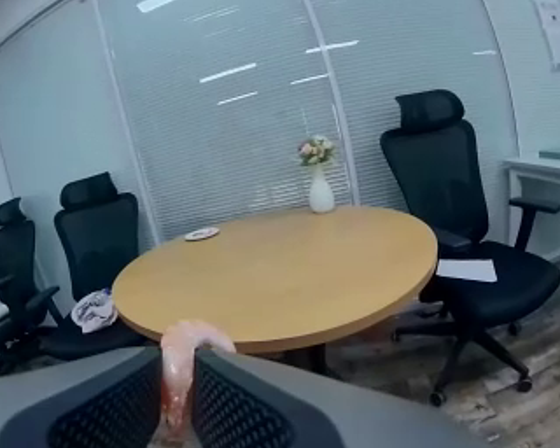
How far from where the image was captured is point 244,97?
1.230 meters

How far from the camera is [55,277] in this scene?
138.7cm

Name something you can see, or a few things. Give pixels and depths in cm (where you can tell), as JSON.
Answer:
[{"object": "white vase", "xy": [317, 189], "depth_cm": 111.6}, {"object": "pink shrimp", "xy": [179, 377]}, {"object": "plate", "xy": [198, 233], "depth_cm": 111.3}]

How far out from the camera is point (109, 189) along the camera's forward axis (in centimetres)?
118.6

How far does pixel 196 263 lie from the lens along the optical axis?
78.3 centimetres

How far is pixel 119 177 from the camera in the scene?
4.168 feet

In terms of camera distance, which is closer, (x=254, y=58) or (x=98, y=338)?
(x=98, y=338)

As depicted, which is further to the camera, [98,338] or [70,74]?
[70,74]

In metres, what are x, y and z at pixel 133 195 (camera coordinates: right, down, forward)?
(-0.770, -0.160, 1.260)

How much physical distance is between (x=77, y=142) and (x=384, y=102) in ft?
5.478

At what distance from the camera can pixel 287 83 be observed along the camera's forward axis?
1.224m

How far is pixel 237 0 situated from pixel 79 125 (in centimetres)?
112.0

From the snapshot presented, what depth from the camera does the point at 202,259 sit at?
2.643 feet

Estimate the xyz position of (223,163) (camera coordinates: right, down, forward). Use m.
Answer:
(-0.275, -0.307, 1.304)

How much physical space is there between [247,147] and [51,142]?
1.230m

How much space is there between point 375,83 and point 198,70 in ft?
2.818

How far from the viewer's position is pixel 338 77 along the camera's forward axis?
1.219 meters
